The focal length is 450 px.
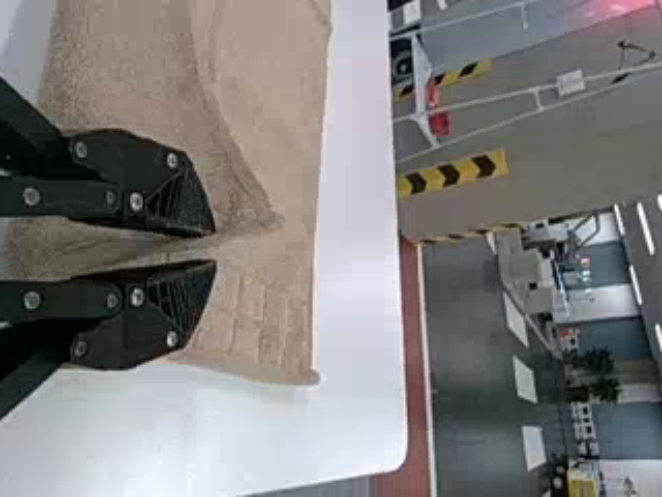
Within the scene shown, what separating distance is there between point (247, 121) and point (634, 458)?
604.36 inches

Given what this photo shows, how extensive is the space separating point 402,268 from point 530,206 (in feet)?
2.974

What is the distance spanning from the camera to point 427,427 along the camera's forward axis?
2.847m

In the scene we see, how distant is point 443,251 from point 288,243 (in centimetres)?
378.5

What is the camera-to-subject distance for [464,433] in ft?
11.590

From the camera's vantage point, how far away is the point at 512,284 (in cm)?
676.6

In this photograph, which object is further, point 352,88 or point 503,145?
point 503,145

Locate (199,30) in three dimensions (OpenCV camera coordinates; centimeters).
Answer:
(-9.0, -15.1, 31.7)

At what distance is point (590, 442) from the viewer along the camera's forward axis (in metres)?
12.364

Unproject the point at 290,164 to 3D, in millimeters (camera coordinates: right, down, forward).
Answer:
(-33, -71, 385)

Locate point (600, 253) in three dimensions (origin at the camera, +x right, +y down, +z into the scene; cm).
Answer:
(811.6, 15.8, 1282.8)

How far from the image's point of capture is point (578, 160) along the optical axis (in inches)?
84.03

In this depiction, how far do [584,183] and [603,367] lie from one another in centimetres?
1290.7

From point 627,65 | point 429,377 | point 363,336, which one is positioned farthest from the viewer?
point 429,377

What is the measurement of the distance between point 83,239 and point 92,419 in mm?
88

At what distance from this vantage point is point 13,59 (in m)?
0.229

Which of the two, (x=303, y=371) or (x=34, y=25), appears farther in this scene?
(x=303, y=371)

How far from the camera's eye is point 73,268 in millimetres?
227

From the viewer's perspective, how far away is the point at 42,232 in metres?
0.221

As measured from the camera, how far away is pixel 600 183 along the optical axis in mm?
2325

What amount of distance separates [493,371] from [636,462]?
34.504ft

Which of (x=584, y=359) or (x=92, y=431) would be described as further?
(x=584, y=359)

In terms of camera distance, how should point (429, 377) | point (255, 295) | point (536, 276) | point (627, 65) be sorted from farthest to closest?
point (536, 276)
point (429, 377)
point (627, 65)
point (255, 295)
